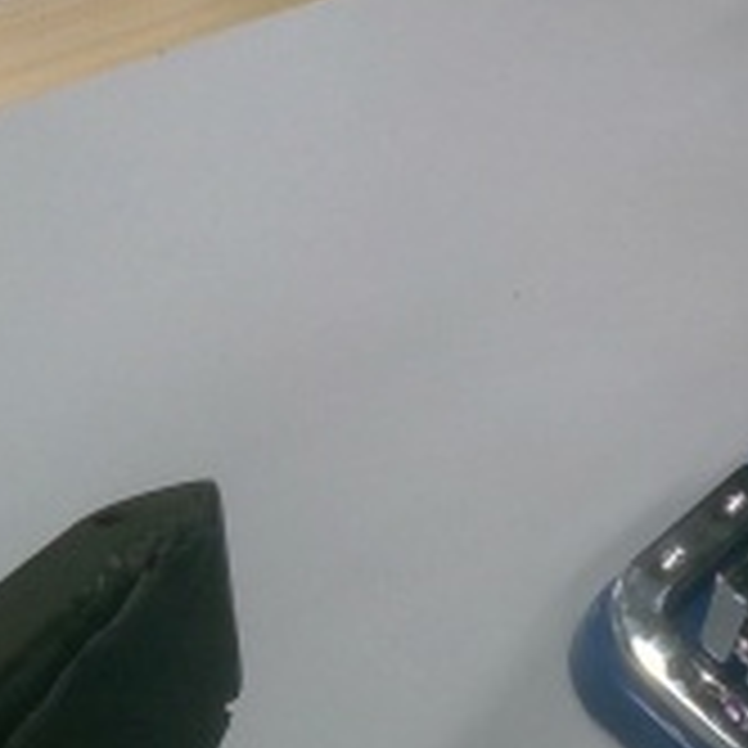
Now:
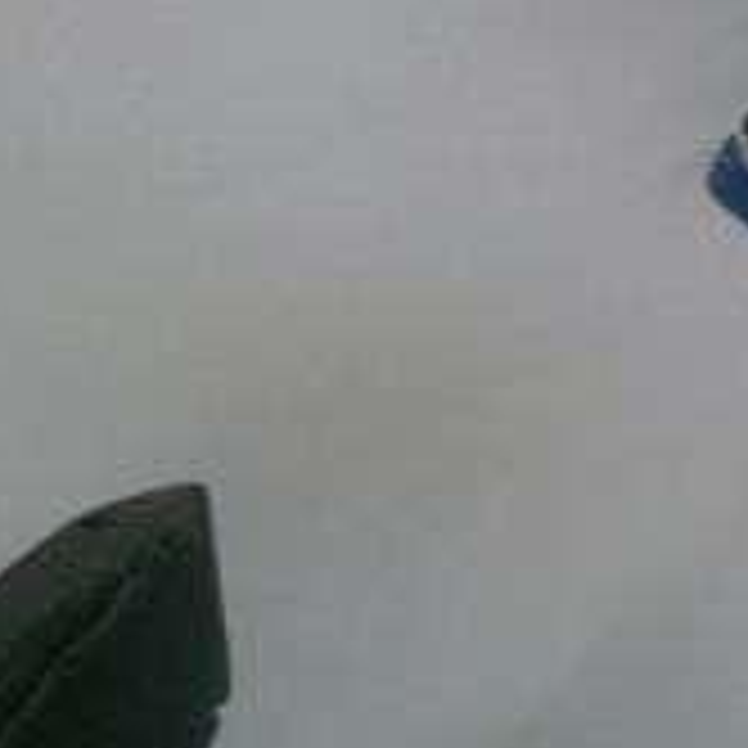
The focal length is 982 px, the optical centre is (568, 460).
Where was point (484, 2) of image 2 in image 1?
[217, 319]
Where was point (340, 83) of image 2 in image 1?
out of view
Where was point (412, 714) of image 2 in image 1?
out of view
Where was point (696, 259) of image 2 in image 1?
out of view
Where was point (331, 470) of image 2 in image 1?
out of view
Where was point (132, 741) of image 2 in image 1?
on the gripper
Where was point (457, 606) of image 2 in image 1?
out of view
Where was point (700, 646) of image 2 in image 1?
out of view
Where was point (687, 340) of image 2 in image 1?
out of view
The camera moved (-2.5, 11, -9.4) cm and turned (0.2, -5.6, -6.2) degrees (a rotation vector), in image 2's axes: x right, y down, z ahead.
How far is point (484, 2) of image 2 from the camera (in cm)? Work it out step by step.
Same point in image 1: (217, 319)
Lens distortion: small
With the camera's turn undone = (217, 319) rotated by (-0.2, 5.6, 6.2) degrees = (338, 296)
Disparity in y = 296 - 2 = 294 px
Pixels from centre = 296 - 460 = -164 px
Depth = (focal length * move down - pixels from centre * move ahead) / disparity = (982 * 11 - (-164) * (-9.4)) / 294 = (10802 - 1541.6) / 294 = 9260.4 / 294 = 31.5 cm
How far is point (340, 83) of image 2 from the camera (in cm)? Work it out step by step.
Same point in image 1: out of view, so can't triangulate
Depth: about 27.4 cm
